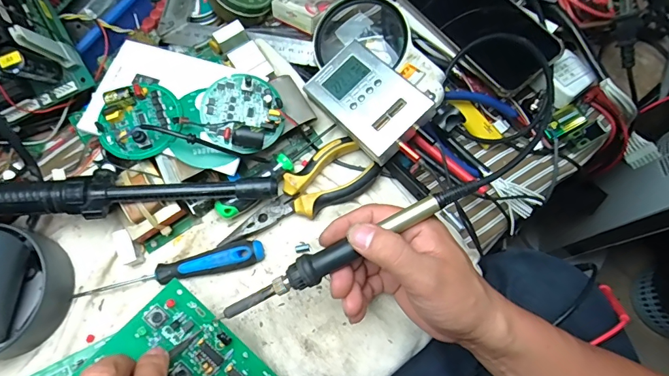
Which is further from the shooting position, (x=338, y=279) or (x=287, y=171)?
(x=287, y=171)

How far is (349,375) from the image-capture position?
33.5 centimetres

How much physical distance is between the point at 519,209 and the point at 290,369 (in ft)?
0.831

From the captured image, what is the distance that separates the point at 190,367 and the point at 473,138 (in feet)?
1.051

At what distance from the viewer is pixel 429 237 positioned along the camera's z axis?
0.931 feet

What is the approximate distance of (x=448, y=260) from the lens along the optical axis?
0.275 metres

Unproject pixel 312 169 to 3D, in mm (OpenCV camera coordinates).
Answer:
(-20, -17, 367)

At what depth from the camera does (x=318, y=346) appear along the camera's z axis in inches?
13.27

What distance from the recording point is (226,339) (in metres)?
0.299

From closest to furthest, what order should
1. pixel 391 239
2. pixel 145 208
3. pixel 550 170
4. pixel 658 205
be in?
1. pixel 391 239
2. pixel 145 208
3. pixel 550 170
4. pixel 658 205

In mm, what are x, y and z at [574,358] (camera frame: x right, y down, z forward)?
(171, 121, 290)

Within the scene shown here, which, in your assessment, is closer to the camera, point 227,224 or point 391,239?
point 391,239

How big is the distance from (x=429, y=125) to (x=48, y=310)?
373 mm

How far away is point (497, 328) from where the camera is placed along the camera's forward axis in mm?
279

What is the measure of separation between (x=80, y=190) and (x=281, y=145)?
171 millimetres

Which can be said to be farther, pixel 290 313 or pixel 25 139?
pixel 25 139

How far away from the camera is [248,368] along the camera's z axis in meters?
0.303

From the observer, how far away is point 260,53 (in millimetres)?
390

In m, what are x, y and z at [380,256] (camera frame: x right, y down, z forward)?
(0.030, 0.044, 0.263)

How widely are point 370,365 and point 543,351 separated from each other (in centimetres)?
13.4

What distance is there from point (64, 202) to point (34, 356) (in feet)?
0.450

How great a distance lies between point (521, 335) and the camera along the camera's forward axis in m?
0.282

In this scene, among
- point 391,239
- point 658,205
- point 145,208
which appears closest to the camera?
point 391,239
